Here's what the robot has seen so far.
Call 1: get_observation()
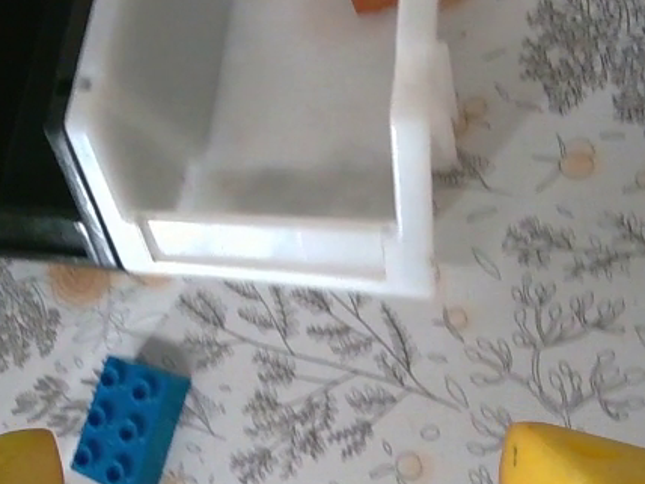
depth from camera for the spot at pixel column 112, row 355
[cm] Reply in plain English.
From where the picture was taken, the spot at pixel column 112, row 355 is about 23.7 cm away.
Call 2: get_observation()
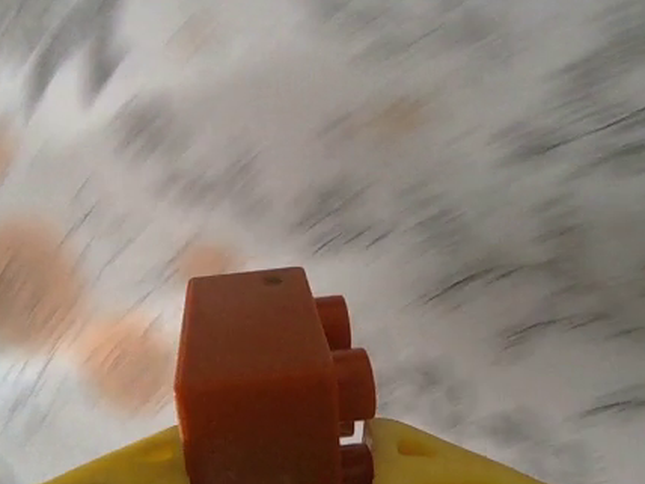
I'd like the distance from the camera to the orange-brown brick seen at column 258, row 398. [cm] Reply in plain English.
The camera depth at the orange-brown brick seen at column 258, row 398 is 6.9 cm.
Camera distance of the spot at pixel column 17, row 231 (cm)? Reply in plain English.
The camera sees the spot at pixel column 17, row 231 at a depth of 17.0 cm.
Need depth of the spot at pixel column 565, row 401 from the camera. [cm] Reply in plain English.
Along the camera's viewing axis, the spot at pixel column 565, row 401 is 17.0 cm out.
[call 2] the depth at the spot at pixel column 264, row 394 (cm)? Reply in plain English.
In camera coordinates, the spot at pixel column 264, row 394 has a depth of 6.9 cm.
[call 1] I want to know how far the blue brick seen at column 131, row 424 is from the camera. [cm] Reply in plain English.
The distance from the camera to the blue brick seen at column 131, row 424 is 22.1 cm.
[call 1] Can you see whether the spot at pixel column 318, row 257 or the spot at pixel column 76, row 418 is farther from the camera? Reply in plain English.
Of the spot at pixel column 318, row 257 and the spot at pixel column 76, row 418, the one sitting further away is the spot at pixel column 76, row 418.
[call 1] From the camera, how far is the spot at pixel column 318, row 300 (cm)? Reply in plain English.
The camera is separated from the spot at pixel column 318, row 300 by 23.6 cm.
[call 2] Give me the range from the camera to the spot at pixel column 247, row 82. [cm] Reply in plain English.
The spot at pixel column 247, row 82 appears at a camera distance of 16.5 cm.
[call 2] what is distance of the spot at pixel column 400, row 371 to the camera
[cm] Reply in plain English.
Looking through the camera, the spot at pixel column 400, row 371 is about 17.0 cm away.
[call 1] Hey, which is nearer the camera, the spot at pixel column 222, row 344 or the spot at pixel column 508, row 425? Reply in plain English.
Of the spot at pixel column 222, row 344 and the spot at pixel column 508, row 425, nearest the camera position is the spot at pixel column 508, row 425.
